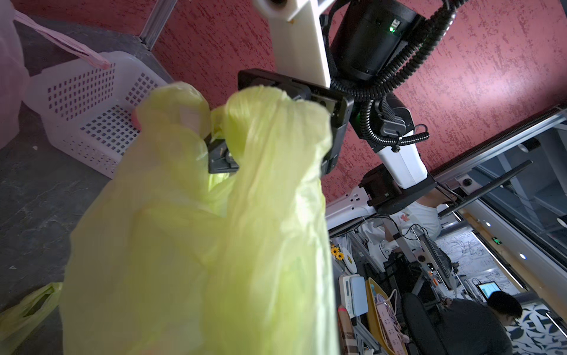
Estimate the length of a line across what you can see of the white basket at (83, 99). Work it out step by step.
Physical span ≈ 22.1 cm
Edge pixels: (60, 149), (116, 51)
Span in the image = sqrt((116 - 60)^2 + (149 - 51)^2) = 113 px
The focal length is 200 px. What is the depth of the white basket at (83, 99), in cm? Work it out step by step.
Distance = focal length * physical span / span in the image = 200 * 22.1 / 113 = 39.1 cm
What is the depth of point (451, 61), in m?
0.583
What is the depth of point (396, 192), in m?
0.403
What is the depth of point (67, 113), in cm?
35.7
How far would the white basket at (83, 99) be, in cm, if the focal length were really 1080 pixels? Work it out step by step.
Distance = focal length * physical span / span in the image = 1080 * 22.1 / 113 = 211.2 cm
